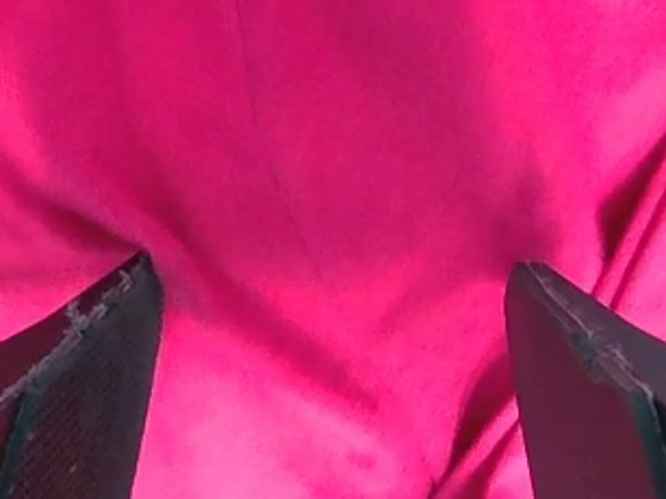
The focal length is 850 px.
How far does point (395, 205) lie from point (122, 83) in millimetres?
49

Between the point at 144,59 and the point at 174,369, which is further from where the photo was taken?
the point at 174,369

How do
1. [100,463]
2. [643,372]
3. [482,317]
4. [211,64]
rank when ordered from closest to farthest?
[643,372], [100,463], [211,64], [482,317]

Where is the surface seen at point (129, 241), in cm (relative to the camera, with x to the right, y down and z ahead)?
(-3.4, -0.1, 14.2)

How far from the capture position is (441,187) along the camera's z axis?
144 mm

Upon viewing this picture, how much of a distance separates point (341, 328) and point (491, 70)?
53 millimetres

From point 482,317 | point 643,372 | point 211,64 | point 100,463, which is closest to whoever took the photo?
point 643,372

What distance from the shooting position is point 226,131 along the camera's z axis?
139mm

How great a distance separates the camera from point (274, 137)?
13.9 centimetres

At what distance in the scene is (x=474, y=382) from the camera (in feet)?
0.541

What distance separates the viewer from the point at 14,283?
0.146m

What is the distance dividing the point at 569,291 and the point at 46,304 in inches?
3.42

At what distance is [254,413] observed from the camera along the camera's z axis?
167mm

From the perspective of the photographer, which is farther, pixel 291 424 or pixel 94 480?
pixel 291 424

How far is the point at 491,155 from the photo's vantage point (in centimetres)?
14.0

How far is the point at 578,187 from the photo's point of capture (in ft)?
0.472

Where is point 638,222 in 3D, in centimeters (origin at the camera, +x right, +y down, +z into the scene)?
(5.5, -0.5, 15.1)

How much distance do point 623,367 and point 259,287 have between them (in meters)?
0.071

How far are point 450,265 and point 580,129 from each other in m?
0.033

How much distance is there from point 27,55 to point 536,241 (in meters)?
0.089

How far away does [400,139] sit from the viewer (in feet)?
0.460

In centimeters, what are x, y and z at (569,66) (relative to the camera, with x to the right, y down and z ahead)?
(3.9, -3.1, 13.9)

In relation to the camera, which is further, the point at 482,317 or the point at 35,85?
the point at 482,317
